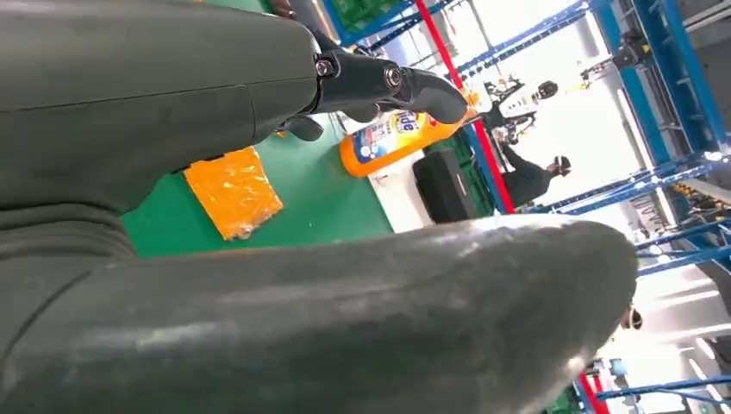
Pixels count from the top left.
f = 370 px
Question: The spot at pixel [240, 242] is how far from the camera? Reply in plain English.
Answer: That's 43.3 centimetres.

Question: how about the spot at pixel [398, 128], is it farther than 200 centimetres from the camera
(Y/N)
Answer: N

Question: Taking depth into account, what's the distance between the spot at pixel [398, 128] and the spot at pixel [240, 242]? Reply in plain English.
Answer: Roughly 36.4 centimetres.

